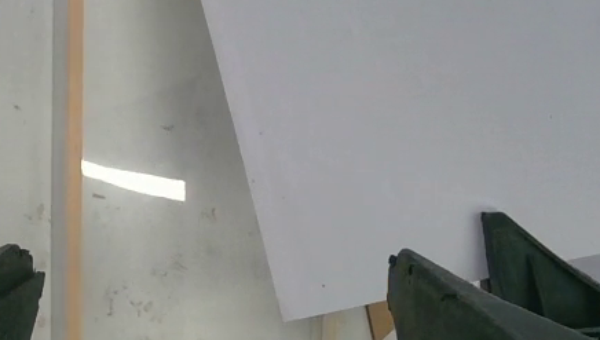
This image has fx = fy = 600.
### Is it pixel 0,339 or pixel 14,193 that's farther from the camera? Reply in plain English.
Pixel 14,193 is the more distant one.

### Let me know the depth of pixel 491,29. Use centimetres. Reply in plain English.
About 42.8 cm from the camera.

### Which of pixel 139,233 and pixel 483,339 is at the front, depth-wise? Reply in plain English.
Going with pixel 483,339.

